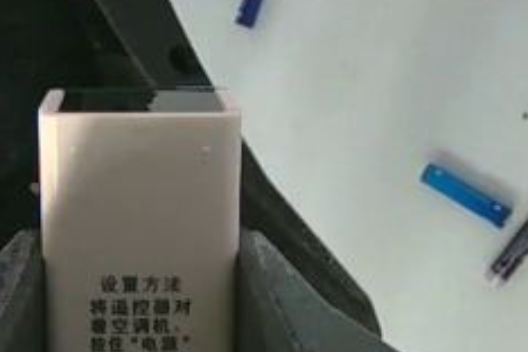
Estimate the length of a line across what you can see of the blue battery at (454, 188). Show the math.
True size ≈ 4.3 cm
Edge pixels: (423, 169), (506, 219)
Size in pixels = sqrt((506 - 423)^2 + (219 - 169)^2) = 97 px
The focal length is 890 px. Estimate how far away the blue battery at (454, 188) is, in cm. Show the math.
Distance = focal length * true size / size in pixels = 890 * 4.3 / 97 = 39.5 cm
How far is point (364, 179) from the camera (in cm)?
44.2
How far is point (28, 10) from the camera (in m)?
0.23
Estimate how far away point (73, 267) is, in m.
0.13
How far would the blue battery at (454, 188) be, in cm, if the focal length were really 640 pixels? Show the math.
Distance = focal length * true size / size in pixels = 640 * 4.3 / 97 = 28.4 cm
